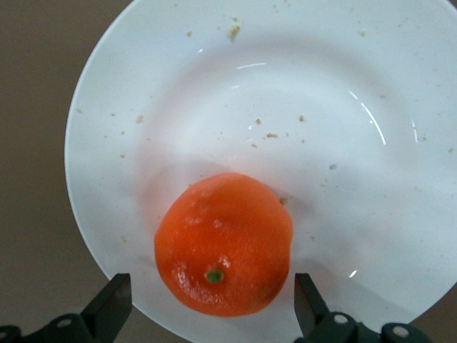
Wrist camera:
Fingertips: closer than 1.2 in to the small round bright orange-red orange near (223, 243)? No.
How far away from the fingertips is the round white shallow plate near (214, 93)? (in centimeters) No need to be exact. 11 cm in a straight line.
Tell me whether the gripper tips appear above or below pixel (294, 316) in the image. The gripper tips appear above pixel (294, 316) in the image.
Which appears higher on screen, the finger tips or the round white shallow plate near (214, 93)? In the picture, the round white shallow plate near (214, 93) appears higher than the finger tips.
